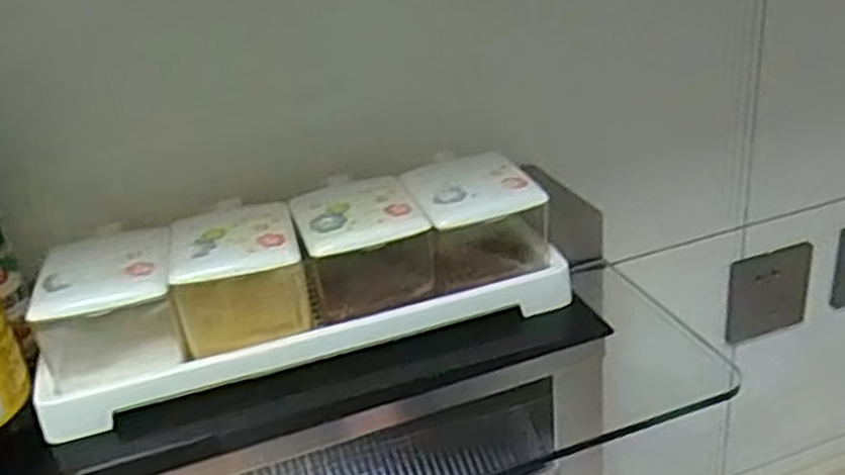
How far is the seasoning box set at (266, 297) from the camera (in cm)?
48.7
